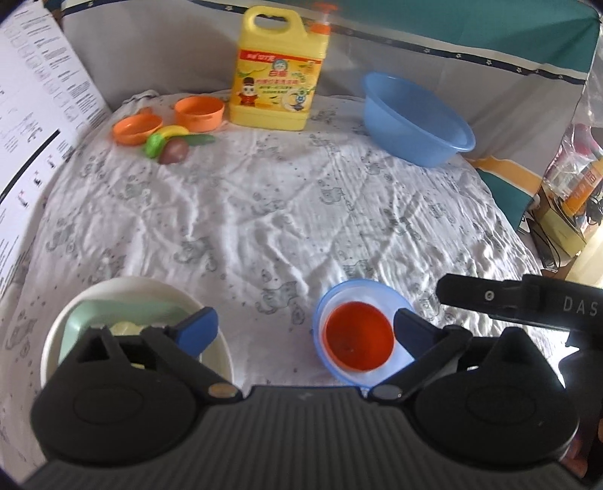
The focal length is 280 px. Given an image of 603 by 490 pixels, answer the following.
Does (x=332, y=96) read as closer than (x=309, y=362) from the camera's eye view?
No

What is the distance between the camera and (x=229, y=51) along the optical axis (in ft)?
1.596

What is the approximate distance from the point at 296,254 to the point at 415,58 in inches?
22.34

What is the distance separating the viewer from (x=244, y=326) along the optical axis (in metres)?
0.248

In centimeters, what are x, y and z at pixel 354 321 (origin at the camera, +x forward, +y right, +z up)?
(24.8, 4.7, -7.3)

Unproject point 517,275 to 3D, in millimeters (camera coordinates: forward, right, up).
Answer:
(392, 383, -60)

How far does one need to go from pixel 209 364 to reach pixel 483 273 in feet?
1.283

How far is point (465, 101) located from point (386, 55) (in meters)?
0.248

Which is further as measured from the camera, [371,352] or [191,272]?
[191,272]

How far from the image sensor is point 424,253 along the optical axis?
14.49 inches

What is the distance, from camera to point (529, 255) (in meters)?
0.442

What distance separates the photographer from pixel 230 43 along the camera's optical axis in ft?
1.551

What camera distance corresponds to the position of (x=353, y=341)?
24.4cm

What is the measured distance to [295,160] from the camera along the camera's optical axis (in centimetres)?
43.4

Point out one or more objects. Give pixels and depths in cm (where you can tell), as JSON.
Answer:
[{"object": "white bowl", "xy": [58, 339]}, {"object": "pale green dish", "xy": [81, 320], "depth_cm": 19.9}]

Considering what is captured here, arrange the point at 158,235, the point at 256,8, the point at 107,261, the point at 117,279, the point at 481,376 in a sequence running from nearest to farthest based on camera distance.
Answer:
the point at 481,376 → the point at 117,279 → the point at 107,261 → the point at 158,235 → the point at 256,8

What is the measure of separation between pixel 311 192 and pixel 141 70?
1.669 ft

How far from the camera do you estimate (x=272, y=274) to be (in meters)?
0.292
